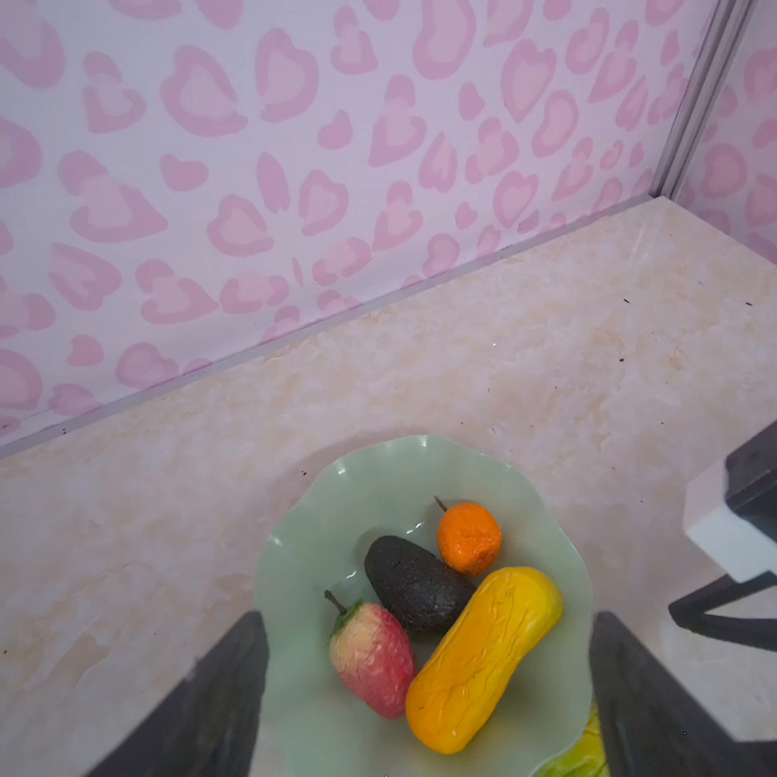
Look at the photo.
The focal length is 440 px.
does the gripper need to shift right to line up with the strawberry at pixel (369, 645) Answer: no
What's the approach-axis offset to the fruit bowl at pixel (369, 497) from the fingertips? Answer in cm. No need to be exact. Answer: That'd be 22 centimeters.
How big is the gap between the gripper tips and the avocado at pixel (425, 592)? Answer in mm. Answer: The fingertips are 225 millimeters from the avocado at pixel (425, 592).
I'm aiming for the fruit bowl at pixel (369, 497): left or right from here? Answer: I'd say left.
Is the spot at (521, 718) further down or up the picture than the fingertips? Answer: In the picture, the spot at (521, 718) appears further down.
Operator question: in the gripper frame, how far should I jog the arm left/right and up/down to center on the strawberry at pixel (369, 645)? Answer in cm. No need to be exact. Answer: To center the strawberry at pixel (369, 645) on the tool axis, the gripper moves 3 centimeters left and 18 centimeters down.
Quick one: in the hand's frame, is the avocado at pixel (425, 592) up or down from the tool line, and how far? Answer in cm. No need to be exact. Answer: For the arm to point straight at the avocado at pixel (425, 592), its up/down shift in gripper coordinates is 17 centimeters down.
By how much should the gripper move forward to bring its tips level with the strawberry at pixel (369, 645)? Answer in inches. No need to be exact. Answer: 5 inches.
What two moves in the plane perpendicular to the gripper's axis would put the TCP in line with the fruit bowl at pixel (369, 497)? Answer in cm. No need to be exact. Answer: The sideways and vertical offset from the gripper's axis to the fruit bowl at pixel (369, 497) is 4 centimeters left and 15 centimeters down.
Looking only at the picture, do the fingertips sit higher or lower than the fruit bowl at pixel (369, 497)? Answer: The fingertips are lower in the picture.
